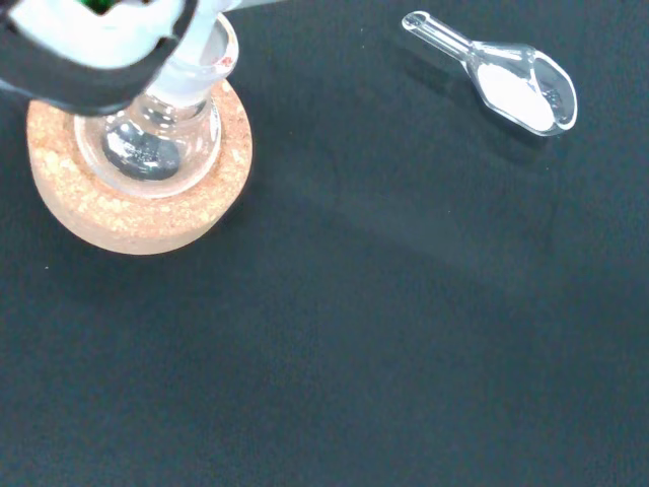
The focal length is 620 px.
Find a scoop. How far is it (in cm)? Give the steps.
Pixel: (502, 72)
Endpoints: (401, 21), (576, 113)
Span in the image = sqrt((576 - 401)^2 + (113 - 21)^2) = 198 px
Actual span ≈ 10.7 cm
Distance = focal length * actual span / span in the image = 620 * 10.7 / 198 = 33.5 cm
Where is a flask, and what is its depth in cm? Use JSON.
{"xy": [152, 148], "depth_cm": 21.5}
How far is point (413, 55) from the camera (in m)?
0.317
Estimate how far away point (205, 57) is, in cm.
17.2
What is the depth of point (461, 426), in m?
0.282
